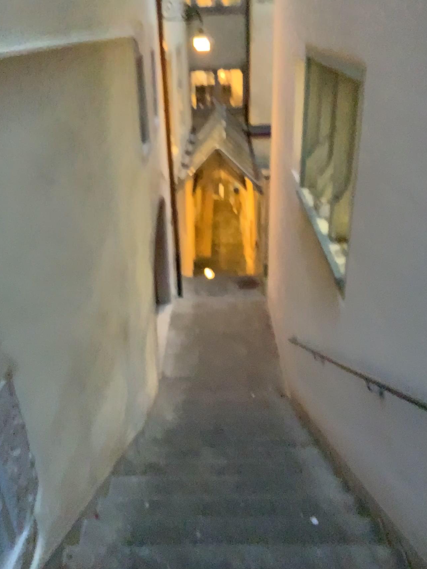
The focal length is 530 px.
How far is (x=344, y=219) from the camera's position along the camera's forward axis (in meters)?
4.12

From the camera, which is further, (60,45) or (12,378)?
(60,45)

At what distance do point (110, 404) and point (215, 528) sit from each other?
1283 mm

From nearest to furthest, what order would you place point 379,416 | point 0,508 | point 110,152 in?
point 0,508
point 379,416
point 110,152

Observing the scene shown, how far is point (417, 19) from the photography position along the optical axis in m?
2.12

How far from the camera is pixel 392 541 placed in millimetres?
2679

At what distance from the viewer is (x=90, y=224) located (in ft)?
10.3

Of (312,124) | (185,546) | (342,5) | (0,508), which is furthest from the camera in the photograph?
(312,124)

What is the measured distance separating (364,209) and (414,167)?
796 mm

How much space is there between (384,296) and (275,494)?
1.51 m

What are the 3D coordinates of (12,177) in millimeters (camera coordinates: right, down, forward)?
(-752, -403, 1991)

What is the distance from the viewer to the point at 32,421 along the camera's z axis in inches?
86.3

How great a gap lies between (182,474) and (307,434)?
141cm

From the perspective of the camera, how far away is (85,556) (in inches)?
98.9

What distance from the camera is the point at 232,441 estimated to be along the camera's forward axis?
14.8 ft

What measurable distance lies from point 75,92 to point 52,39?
15.4 inches

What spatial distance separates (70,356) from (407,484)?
1.71 m

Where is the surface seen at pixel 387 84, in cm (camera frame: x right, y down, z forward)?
(82, -95, 254)

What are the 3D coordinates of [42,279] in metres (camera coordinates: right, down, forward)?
(-0.74, -0.02, 2.31)

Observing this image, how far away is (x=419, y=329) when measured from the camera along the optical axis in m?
2.26

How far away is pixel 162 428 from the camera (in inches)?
193

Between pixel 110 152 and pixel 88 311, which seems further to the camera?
pixel 110 152

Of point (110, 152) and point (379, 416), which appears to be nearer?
point (379, 416)
